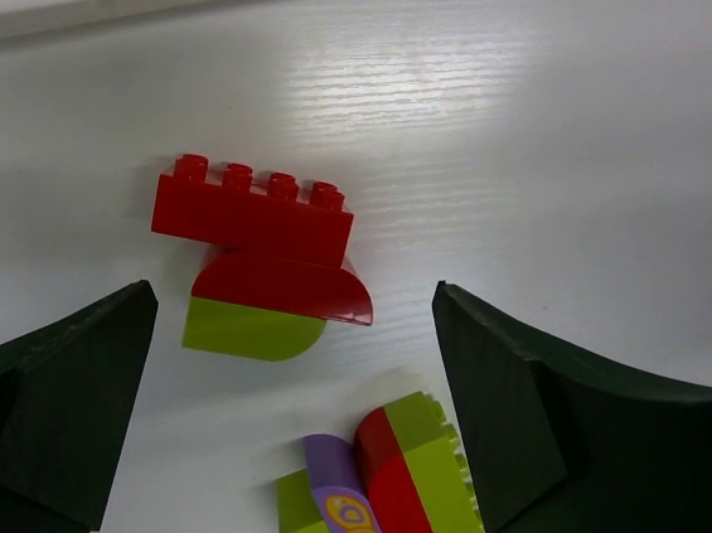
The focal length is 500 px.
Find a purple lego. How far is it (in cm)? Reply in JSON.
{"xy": [337, 485], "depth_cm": 19.2}
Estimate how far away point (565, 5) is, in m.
0.182
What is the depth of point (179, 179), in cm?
15.4
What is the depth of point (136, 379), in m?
0.136
